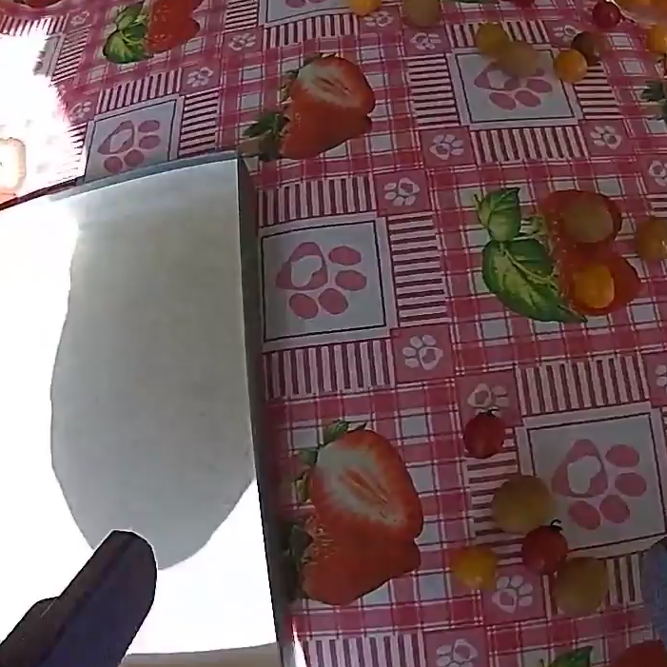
Does the red fruit at pixel (361, 493) sit sideways between the red cherry tomato at pixel (545, 549) and the image's left edge? -> Yes.
On a centred gripper, which side is a bumper pad against the red cherry tomato at pixel (545, 549) least needed, right or left? -> Left.
